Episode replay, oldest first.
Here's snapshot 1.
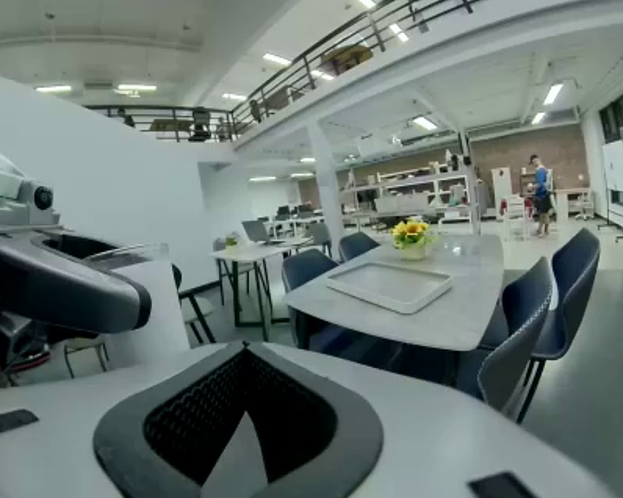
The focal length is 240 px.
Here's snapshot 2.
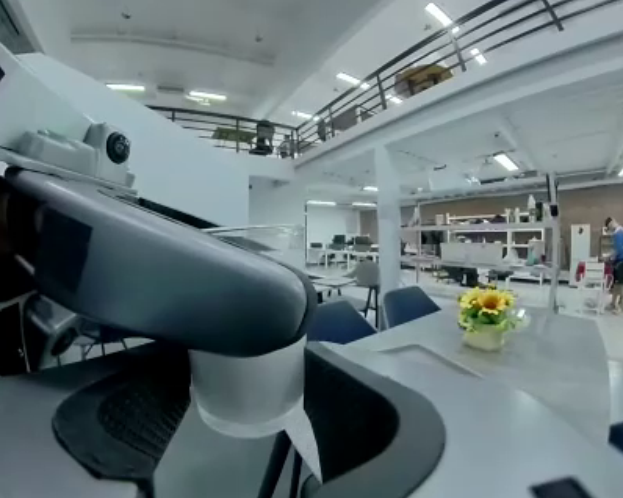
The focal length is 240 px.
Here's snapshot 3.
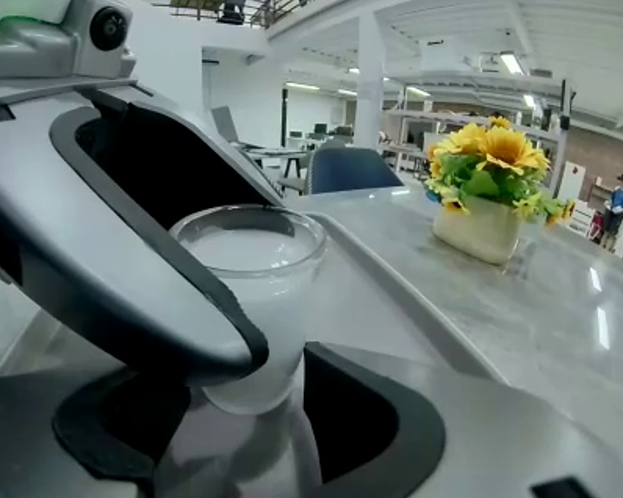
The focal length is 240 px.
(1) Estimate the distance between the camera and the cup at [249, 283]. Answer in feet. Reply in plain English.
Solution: The camera is 0.2 ft from the cup at [249, 283].
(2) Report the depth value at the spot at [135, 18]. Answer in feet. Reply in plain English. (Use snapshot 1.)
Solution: It's 8.5 ft away.
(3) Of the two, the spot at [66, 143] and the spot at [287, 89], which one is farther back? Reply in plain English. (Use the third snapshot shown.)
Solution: Probably the spot at [287, 89].
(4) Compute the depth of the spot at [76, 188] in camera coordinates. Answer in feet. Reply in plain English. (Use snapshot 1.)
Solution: Estimated at 4.7 ft.
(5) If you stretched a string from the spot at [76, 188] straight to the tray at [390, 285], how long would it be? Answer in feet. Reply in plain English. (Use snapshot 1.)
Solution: About 8.5 ft apart.
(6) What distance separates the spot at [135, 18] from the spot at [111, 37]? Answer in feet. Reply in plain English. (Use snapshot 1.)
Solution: ~2.4 ft
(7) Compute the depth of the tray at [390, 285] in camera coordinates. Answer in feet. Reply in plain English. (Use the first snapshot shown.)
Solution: Somewhere near 2.8 ft.
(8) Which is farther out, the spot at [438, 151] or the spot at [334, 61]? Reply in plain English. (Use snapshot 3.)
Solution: The spot at [334, 61].
